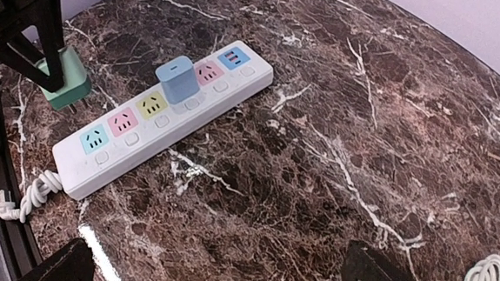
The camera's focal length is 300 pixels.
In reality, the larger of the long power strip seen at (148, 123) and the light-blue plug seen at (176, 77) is the long power strip.
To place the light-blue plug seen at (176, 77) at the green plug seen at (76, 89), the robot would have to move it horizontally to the left in the image.
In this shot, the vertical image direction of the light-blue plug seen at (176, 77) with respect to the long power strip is up.
